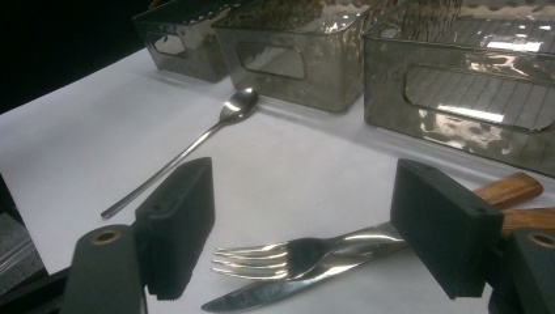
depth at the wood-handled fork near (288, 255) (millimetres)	168
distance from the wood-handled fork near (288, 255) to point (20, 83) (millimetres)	634
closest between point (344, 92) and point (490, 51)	point (490, 51)
